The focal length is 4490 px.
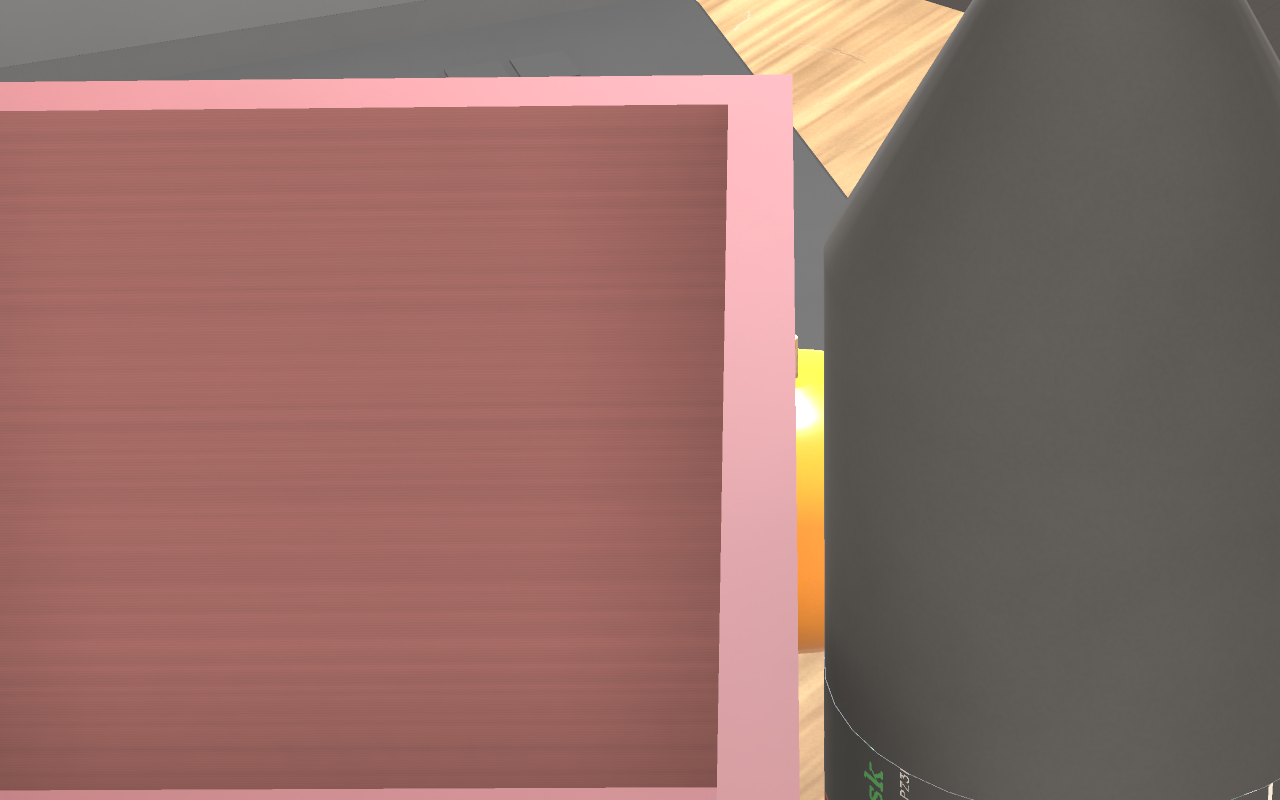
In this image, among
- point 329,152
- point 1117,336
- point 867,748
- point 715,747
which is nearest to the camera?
point 1117,336

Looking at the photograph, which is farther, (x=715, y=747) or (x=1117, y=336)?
(x=715, y=747)

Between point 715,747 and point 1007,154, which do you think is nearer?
point 1007,154

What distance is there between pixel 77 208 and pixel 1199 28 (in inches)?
12.14

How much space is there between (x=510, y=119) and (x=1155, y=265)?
9.84 inches

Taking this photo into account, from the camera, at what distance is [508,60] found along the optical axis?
126.1 centimetres

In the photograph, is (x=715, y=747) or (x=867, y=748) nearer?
(x=867, y=748)

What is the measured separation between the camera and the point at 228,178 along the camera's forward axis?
2.963ft

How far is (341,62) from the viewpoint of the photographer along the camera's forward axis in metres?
1.263

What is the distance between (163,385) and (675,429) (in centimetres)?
10.6

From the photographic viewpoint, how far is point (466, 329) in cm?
92.0

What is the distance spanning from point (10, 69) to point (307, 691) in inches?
13.21

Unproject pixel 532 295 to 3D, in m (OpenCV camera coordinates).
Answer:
(-0.022, -0.021, 0.915)

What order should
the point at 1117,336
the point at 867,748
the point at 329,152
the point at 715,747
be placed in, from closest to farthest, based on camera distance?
the point at 1117,336 → the point at 867,748 → the point at 329,152 → the point at 715,747

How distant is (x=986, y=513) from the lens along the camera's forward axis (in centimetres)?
68.7

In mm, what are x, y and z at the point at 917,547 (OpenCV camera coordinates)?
(43, 23, 699)

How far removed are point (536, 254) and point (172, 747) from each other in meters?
0.148

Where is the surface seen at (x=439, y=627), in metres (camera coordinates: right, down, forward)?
(-0.043, 0.049, 0.958)

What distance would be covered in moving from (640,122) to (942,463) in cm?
22.2

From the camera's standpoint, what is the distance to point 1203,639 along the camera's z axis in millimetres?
695

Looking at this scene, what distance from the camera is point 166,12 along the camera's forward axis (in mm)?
1257

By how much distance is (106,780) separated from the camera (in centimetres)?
98.1

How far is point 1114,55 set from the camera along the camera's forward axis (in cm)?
66.8
